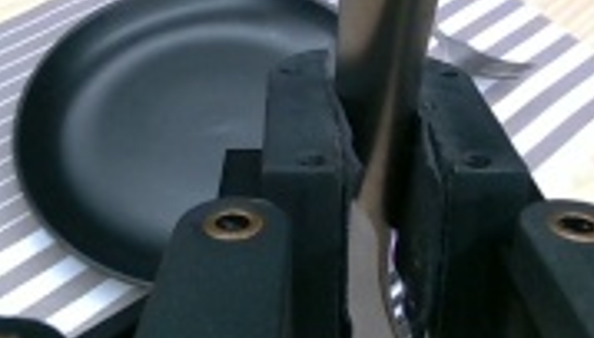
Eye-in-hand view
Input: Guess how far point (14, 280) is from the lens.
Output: Around 35.8cm
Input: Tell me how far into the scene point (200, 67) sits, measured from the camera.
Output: Around 42.4cm
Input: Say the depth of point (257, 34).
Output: Around 43.7cm
